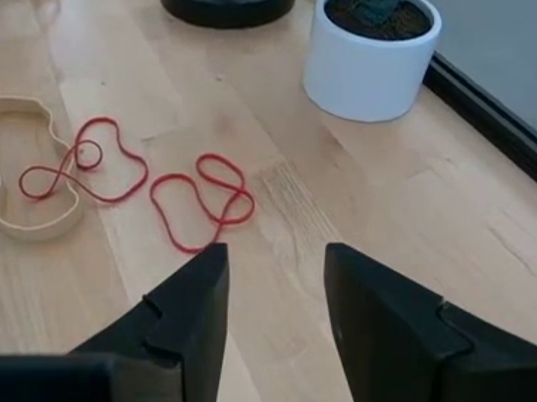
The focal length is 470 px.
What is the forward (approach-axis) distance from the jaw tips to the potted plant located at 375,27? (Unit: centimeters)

27.8 cm

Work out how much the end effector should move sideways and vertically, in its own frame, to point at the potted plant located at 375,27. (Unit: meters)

right 0.101 m and up 0.042 m

